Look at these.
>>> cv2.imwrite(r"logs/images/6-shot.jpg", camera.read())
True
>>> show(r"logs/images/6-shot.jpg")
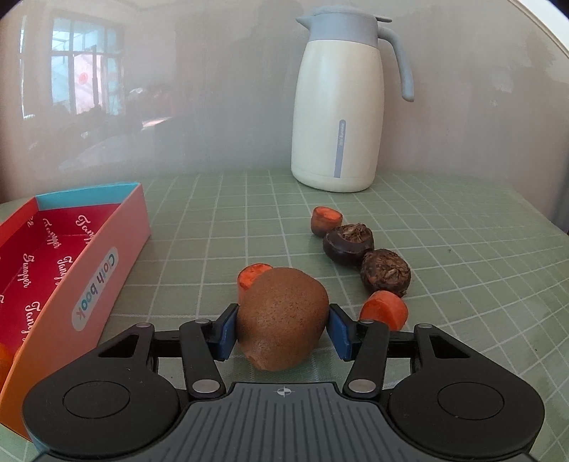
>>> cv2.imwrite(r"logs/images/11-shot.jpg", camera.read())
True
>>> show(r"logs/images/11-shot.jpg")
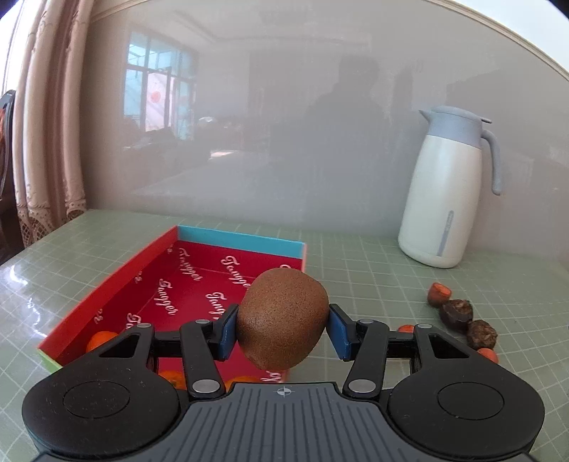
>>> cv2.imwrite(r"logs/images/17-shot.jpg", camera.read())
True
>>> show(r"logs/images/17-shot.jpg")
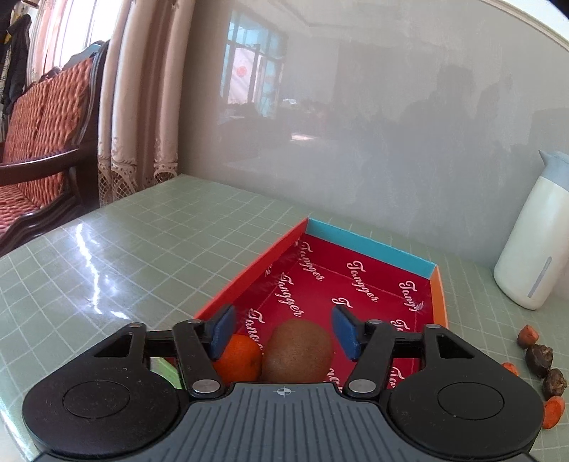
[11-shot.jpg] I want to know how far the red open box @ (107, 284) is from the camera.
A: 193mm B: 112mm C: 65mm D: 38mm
A
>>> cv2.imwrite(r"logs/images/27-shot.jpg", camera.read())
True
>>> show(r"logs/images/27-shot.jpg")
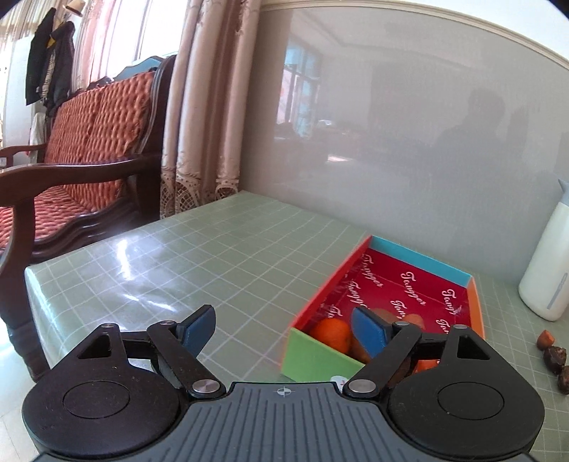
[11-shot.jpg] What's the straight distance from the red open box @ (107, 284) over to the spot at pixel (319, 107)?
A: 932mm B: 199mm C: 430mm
C
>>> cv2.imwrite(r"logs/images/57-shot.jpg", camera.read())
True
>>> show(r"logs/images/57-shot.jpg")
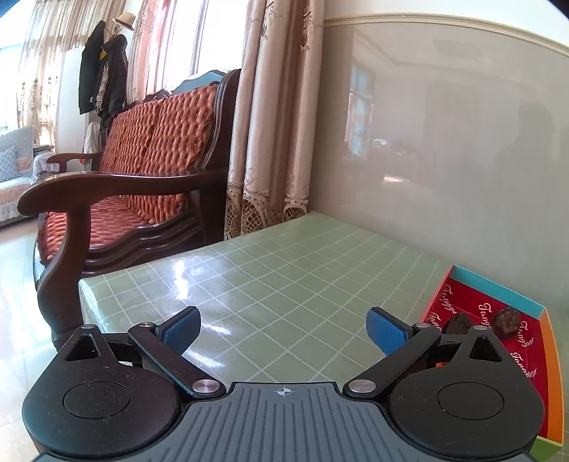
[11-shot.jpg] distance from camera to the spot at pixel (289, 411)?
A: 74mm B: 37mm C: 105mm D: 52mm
D
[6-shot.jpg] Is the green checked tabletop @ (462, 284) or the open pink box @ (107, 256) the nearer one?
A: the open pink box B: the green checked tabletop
A
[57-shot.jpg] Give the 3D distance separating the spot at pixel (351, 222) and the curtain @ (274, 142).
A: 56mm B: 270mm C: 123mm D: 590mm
B
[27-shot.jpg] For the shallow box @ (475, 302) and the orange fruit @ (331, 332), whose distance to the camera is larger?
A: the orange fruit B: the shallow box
B
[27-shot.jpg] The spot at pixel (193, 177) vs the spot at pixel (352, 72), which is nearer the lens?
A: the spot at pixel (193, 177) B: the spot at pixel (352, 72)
B
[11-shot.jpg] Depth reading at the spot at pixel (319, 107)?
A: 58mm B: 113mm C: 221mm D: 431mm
D
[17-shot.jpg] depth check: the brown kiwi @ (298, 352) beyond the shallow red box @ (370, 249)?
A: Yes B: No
B
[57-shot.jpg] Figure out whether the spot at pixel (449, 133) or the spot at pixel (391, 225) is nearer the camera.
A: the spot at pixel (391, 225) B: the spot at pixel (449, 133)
B
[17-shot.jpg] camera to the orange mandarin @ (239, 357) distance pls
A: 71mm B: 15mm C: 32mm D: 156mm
D
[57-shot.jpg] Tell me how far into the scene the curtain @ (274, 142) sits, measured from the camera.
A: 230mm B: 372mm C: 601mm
C
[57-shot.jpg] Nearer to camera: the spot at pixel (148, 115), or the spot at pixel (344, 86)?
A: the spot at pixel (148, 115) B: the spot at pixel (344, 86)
B
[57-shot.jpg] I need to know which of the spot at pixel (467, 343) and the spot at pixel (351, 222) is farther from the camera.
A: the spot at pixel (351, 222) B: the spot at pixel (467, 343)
A
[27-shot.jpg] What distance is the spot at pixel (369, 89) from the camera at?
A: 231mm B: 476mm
B
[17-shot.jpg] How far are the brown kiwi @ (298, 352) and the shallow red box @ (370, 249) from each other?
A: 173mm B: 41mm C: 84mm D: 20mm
A
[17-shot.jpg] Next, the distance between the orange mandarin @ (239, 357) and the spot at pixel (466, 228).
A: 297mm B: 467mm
B
